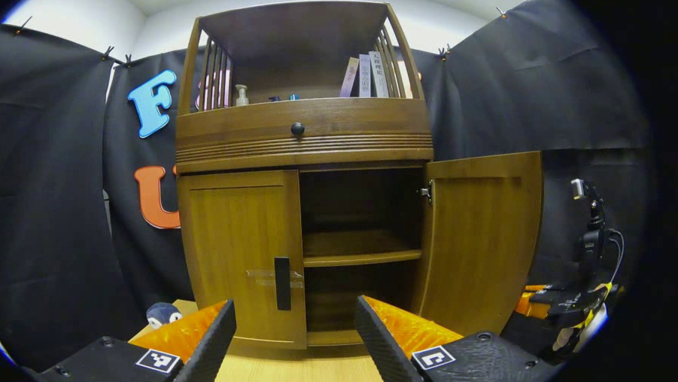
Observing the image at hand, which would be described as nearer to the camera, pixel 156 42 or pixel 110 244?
pixel 110 244

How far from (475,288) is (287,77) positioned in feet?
2.803

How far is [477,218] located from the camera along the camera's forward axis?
0.325 metres

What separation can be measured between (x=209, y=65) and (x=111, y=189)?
0.703m

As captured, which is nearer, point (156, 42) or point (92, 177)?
point (92, 177)

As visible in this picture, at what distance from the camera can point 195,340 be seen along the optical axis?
3.02 inches

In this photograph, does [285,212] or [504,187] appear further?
[285,212]

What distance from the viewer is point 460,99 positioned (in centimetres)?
100.8

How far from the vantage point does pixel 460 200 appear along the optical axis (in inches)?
14.22

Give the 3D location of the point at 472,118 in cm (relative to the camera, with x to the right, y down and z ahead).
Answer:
(63.8, -37.8, 95.8)

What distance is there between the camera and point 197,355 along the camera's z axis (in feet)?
0.213

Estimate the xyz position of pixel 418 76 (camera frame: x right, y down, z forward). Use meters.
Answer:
(0.176, -0.270, 0.438)

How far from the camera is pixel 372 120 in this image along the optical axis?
435mm

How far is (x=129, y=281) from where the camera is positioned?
679mm

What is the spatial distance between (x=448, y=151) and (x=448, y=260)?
78.6 centimetres

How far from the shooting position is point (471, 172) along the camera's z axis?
1.093 ft

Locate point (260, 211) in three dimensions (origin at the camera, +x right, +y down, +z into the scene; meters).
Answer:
(-0.146, 0.043, 0.433)

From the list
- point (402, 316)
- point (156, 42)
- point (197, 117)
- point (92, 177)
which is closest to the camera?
point (402, 316)

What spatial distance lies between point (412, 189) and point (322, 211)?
12.32 inches

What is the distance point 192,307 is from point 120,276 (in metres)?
0.352

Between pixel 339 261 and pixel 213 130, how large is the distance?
381 mm

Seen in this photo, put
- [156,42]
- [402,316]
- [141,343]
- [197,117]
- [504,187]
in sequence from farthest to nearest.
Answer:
[156,42], [197,117], [504,187], [402,316], [141,343]

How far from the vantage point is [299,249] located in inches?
17.61
